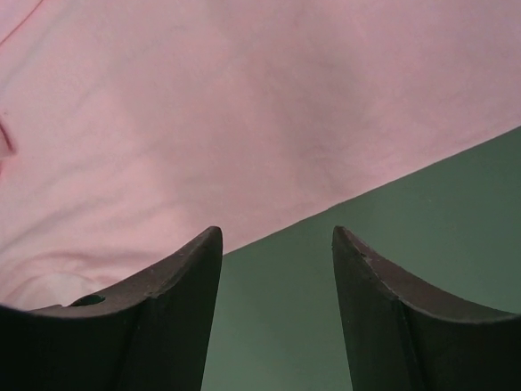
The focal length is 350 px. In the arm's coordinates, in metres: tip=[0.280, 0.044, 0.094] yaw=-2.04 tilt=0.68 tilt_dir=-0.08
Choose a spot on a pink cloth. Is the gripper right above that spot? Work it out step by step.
Pink cloth: at (179, 101)
Where the gripper would land: (315, 184)
Gap right in the image ~ -0.093 m
Gap up in the image ~ 0.051 m
Image right, in the arm's axes = (cos(yaw), sin(yaw)) = (cos(-2.04), sin(-2.04)) = (-0.452, -0.892)
Image up, in the arm's axes = (-sin(yaw), cos(yaw)) = (0.892, -0.452)
Move = gap right * image right + gap up * image up = -0.093 * (-0.452, -0.892) + 0.051 * (0.892, -0.452) = (0.088, 0.060) m
Target = tip + move = (0.280, 0.044) + (0.088, 0.060) = (0.368, 0.104) m
Length of the move = sqrt(0.088**2 + 0.060**2) = 0.107 m
Lined up (within 0.02 m)? 0.107 >= 0.02, so no
